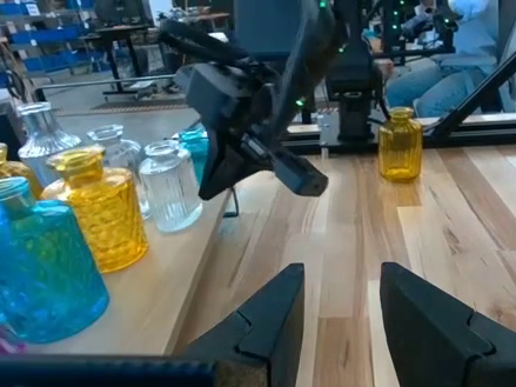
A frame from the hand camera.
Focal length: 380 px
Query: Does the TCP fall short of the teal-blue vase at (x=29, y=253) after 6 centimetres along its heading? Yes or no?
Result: yes
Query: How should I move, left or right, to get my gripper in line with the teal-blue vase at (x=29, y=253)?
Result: Looks like left.
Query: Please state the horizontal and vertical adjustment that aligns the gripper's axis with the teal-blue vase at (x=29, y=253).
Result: Go 18.5 centimetres to the left and 4.6 centimetres down.
